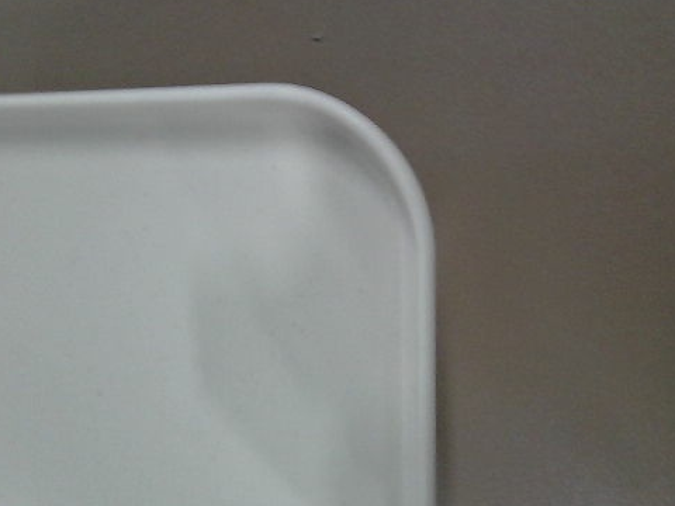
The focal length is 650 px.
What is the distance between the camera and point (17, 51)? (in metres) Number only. 0.285
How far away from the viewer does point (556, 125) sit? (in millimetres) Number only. 216
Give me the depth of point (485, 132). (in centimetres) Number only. 22.4
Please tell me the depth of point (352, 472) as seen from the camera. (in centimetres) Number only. 22.1
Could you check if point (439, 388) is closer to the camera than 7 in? no
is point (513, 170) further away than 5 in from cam yes
